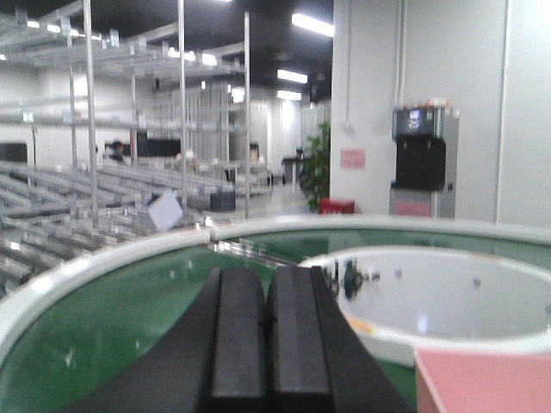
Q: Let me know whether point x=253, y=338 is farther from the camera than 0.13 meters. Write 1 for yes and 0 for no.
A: 0
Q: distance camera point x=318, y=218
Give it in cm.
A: 164 centimeters
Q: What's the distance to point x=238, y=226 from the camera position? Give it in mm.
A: 1476 millimeters
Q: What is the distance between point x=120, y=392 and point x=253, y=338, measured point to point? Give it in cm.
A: 3 centimeters
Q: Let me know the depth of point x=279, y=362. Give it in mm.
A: 82 millimeters
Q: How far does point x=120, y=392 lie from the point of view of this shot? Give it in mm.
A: 70 millimeters
